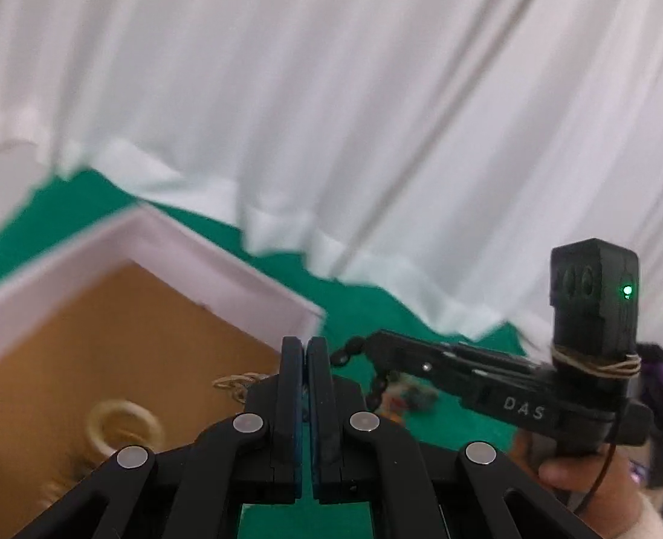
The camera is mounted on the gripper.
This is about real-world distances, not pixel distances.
**Question:** Tell me the distance between the point at (328, 337) and the point at (495, 191).
**Answer:** 44.1 centimetres.

**Question:** Calculate the distance from the point at (482, 277) to the point at (86, 50).
**Answer:** 91.6 centimetres.

**Question:** What depth does the camera see the point at (496, 287) at?
**Answer:** 81.1 centimetres.

**Question:** How far does the point at (328, 337) lie from the point of view of this shot?
**Answer:** 62.7 centimetres.

**Question:** is the camera less than 49 centimetres away from the point at (90, 170)
Write 1 for yes and 0 for no.
**Answer:** 0

**Question:** Okay, the point at (482, 277) versus the point at (312, 321): which one's closer to the camera?
**Answer:** The point at (312, 321).

**Question:** how far the point at (90, 170) from the point at (496, 287)
**Answer:** 91.9 centimetres.

**Question:** What depth does the camera see the point at (495, 191) at?
**Answer:** 70.4 centimetres.

